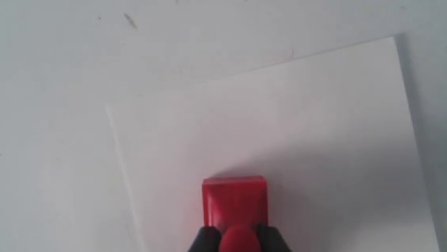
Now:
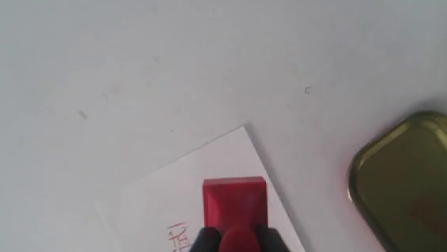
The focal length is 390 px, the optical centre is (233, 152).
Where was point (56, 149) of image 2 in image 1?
[55, 27]
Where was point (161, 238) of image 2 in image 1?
hidden
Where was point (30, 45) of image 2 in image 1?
out of view
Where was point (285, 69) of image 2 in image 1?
out of view
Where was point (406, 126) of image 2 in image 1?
out of view
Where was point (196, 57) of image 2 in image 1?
out of view
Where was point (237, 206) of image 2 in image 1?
moved
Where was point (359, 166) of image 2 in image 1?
out of view
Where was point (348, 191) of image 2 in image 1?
out of view
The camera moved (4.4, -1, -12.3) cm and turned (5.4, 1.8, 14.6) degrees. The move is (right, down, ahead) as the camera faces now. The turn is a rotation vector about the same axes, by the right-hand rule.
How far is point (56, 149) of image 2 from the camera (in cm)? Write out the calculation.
Same point in image 1: (55, 27)
Lens distortion: small
Corrected for the turn = (55, 27) rotated by (-5.4, -1.8, -14.6) degrees = (23, 114)
Parallax in y = 114 - 149 = -35 px
Pixels from centre = 114 - 152 = -38 px
Depth = (focal length · move down - pixels from centre · move ahead) / parallax = (390 · (-1) - (-38) · (-12.3)) / (-35) = (-390 - 467.4) / (-35) = -857.4 / (-35) = 24.5 cm
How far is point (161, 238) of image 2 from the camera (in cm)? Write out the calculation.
Same point in image 1: hidden, so can't triangulate
Depth ≈ 25.2 cm
